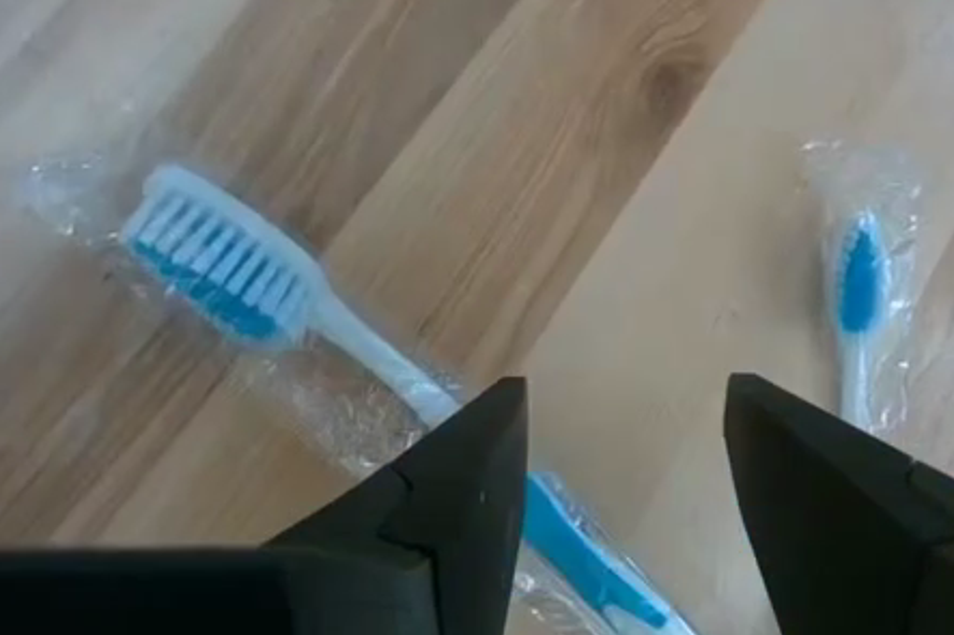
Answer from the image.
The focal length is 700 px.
If you want to line up with the wrapped blue-white toothbrush near (233,274), is it a left or a right move?
Left.
Estimate the distance between the camera and the wrapped blue-white toothbrush near (233,274). (in inches) A rough figure will do.
~4 inches.
